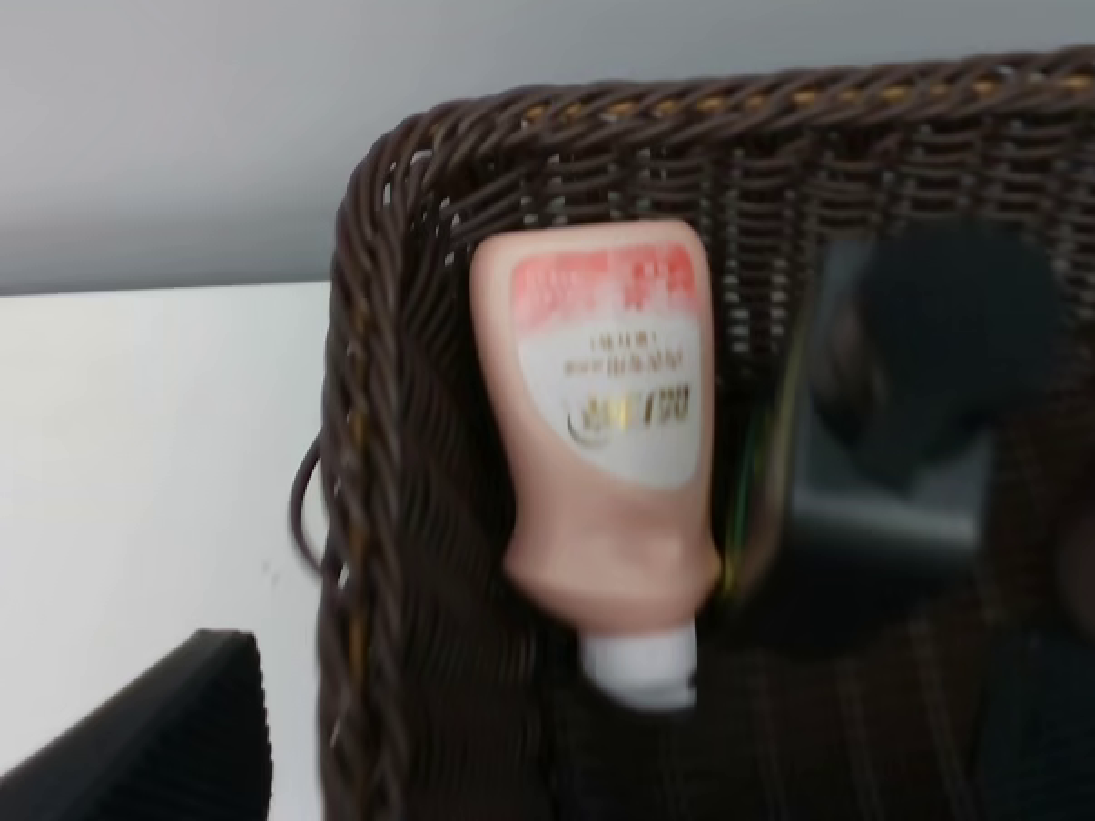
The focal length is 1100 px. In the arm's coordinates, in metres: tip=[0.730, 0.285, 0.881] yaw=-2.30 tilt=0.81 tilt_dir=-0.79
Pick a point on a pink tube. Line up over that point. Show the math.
Pink tube: pixel (607, 436)
Where the gripper would land: (566, 777)
Offset right in the image ≈ 0.006 m
Offset up in the image ≈ 0.066 m
Image right, in the arm's axes = (cos(yaw), sin(yaw)) = (cos(-2.30), sin(-2.30)) = (-0.666, -0.746)
Image up, in the arm's axes = (-sin(yaw), cos(yaw)) = (0.746, -0.666)
Move = offset right * image right + offset up * image up = 0.006 * (-0.666, -0.746) + 0.066 * (0.746, -0.666) = (0.045, -0.048) m
Goal = tip + move = (0.730, 0.285) + (0.045, -0.048) = (0.775, 0.237) m
Length of the move = sqrt(0.045^2 + (-0.048)^2) = 0.066 m
Lined up to begin with (within 0.02 m)? 0.066 >= 0.02, so no
